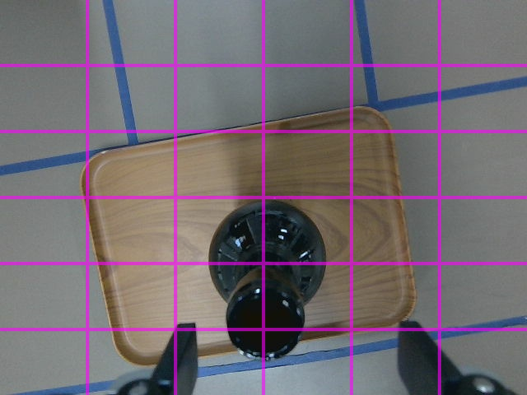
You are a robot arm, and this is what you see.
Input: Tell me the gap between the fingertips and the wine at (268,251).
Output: 0.045 meters
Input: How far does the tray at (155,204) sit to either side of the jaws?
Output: left 0.123 meters
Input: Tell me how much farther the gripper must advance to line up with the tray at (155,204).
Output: 0.228 meters
